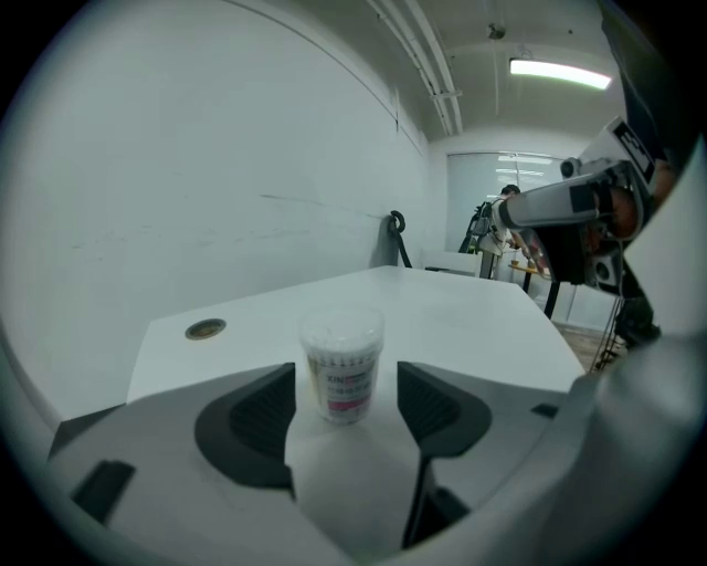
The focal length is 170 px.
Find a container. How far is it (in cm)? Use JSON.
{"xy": [344, 366], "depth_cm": 8.6}
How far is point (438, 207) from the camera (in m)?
2.341
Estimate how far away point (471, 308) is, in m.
0.301
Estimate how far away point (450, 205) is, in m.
2.251
